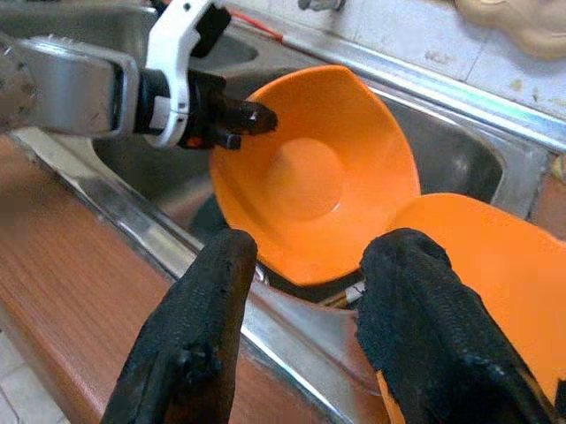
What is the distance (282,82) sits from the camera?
1.099 feet

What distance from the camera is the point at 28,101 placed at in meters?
0.207

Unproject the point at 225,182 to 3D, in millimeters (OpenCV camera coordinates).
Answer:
(-52, -24, 328)

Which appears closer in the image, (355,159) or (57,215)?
(57,215)

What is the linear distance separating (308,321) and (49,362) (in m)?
0.123

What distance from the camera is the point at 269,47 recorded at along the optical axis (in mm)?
581

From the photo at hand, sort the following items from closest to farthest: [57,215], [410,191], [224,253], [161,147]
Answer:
[224,253]
[57,215]
[161,147]
[410,191]

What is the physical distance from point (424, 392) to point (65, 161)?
28.3 centimetres

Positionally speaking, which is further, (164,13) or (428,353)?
(164,13)

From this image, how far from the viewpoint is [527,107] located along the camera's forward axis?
0.453 metres

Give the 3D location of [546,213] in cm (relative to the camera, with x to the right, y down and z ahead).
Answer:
(24.3, 0.4, 32.4)

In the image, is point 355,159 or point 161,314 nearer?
point 161,314

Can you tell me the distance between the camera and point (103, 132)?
0.242 meters

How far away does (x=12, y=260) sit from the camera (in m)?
0.200

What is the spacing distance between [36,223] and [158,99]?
0.115 m

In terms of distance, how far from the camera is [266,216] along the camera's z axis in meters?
0.364

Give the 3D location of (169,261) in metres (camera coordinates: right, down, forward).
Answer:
(-0.066, 0.031, 0.210)

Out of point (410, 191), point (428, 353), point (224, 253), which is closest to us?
point (428, 353)

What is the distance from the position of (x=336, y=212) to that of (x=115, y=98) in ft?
0.787

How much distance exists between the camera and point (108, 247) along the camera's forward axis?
0.217m

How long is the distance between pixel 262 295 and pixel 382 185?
0.727 feet

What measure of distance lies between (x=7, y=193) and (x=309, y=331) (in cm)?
22.1

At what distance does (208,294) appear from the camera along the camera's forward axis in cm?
7.0
